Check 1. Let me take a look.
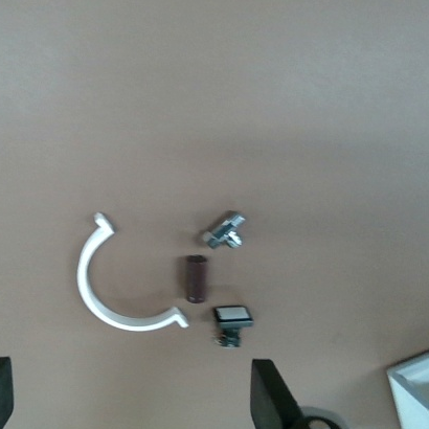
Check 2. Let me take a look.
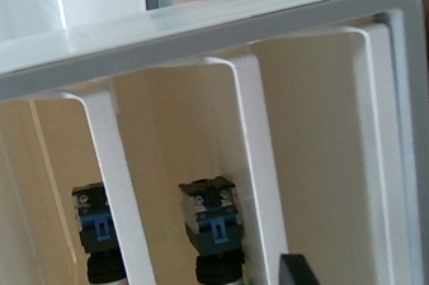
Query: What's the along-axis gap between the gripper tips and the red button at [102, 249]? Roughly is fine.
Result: 139 millimetres.
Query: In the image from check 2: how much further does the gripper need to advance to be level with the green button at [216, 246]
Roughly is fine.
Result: 129 millimetres.
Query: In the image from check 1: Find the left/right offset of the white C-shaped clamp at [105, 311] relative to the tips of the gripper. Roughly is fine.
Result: Left: 63 millimetres.
